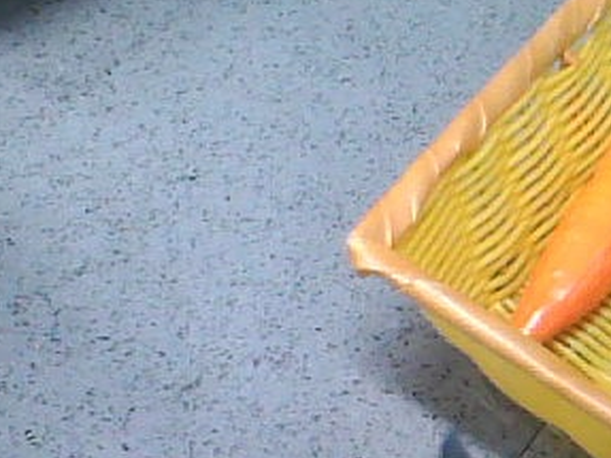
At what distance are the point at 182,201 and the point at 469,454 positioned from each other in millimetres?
148

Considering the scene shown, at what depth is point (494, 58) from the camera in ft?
1.635

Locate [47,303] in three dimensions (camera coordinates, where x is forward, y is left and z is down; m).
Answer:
(0.377, 0.094, 0.027)

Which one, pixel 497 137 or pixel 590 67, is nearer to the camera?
pixel 497 137

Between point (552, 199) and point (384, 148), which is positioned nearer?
point (552, 199)

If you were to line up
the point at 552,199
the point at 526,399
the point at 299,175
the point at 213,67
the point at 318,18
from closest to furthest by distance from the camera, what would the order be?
the point at 526,399 → the point at 552,199 → the point at 299,175 → the point at 213,67 → the point at 318,18

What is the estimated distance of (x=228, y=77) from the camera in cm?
47.0

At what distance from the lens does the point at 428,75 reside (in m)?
0.486

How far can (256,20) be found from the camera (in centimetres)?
50.0

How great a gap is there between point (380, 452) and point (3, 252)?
15.9 cm

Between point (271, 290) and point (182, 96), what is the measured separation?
0.111 m

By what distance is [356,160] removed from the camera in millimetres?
444

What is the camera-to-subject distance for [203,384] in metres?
0.363

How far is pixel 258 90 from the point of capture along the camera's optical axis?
467 millimetres

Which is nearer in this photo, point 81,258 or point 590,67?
point 81,258

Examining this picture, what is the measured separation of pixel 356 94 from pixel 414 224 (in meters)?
0.146

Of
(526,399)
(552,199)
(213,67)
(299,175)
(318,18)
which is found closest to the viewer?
(526,399)

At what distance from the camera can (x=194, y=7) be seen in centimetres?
50.1

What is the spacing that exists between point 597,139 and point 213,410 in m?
0.185

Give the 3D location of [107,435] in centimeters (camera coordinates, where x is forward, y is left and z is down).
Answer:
(34.4, 6.6, 6.9)

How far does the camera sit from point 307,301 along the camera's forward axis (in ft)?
1.287

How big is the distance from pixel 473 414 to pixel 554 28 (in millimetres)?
150

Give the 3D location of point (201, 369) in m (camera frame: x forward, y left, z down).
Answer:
(0.367, 0.037, 0.050)
